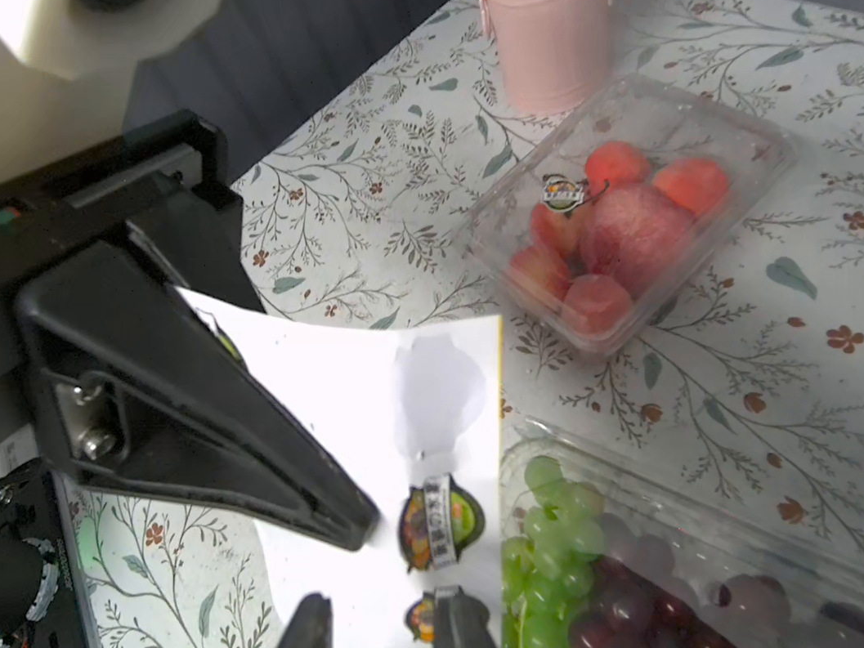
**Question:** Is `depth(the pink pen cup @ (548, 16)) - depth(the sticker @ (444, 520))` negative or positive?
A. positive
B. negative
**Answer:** A

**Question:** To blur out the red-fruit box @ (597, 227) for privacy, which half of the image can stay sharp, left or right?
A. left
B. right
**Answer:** A

